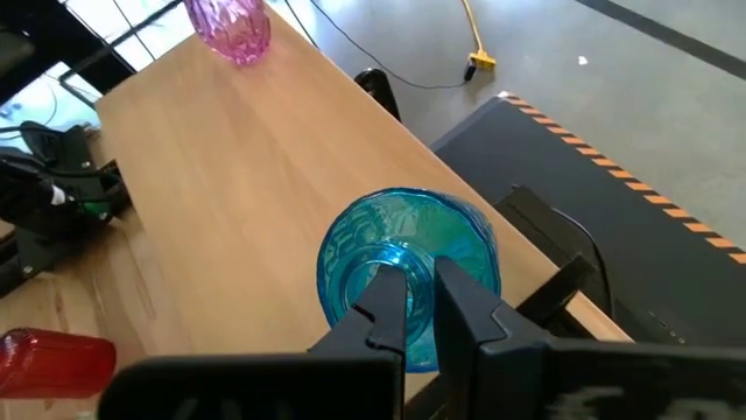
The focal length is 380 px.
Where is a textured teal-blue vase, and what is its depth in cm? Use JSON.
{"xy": [402, 226], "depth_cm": 11.4}
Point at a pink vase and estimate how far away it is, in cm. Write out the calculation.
Position in the image: (229, 21)
Opposite edges: (197, 32), (269, 32)
Size in the image = 269 - 197 = 72 px
True size ~ 5.8 cm
Distance from the camera = focal length * true size / size in the image = 380 * 5.8 / 72 = 30.6 cm
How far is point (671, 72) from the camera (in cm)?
133.0
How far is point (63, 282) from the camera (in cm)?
47.0
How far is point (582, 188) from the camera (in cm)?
120.9
